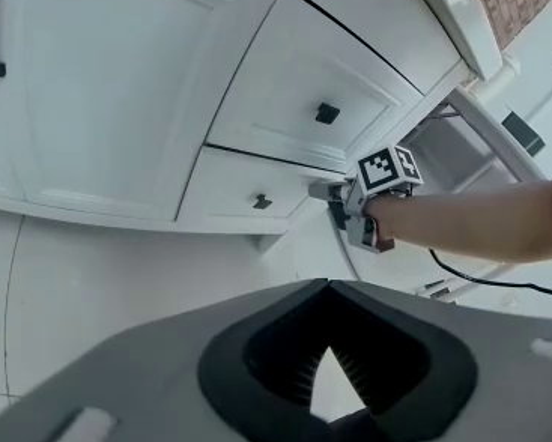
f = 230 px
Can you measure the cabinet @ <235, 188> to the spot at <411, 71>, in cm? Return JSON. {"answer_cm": 36.5}
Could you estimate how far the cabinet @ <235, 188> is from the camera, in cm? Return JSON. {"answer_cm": 42.1}
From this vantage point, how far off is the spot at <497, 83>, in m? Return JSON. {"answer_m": 0.413}
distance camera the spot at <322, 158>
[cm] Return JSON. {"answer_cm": 40.6}
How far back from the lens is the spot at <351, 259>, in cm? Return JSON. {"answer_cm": 104.8}
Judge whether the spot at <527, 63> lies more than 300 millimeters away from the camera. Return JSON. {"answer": true}
